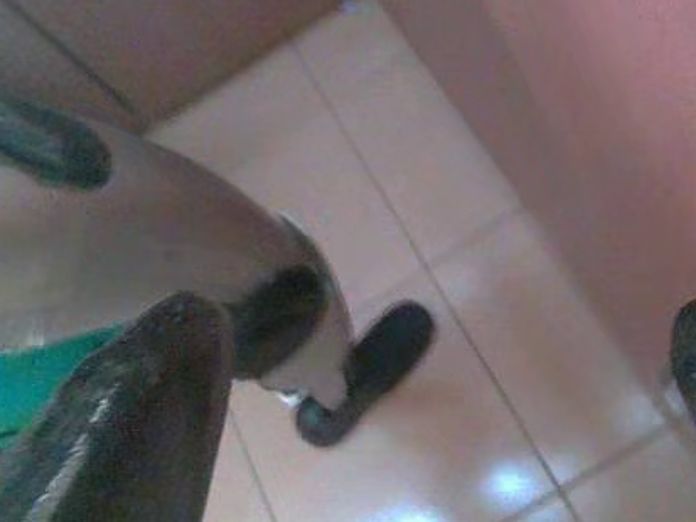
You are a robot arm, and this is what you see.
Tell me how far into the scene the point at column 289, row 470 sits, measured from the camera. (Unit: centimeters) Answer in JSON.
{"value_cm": 79.1}
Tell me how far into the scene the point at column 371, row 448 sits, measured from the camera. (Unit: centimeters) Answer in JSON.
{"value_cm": 76.4}
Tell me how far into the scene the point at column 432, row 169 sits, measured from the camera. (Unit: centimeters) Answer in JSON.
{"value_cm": 87.4}
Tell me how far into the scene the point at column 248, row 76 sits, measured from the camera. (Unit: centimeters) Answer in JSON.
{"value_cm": 107.0}
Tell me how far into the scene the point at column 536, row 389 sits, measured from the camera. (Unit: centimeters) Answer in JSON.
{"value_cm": 71.9}
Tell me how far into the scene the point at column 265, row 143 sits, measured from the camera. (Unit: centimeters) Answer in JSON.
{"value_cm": 99.9}
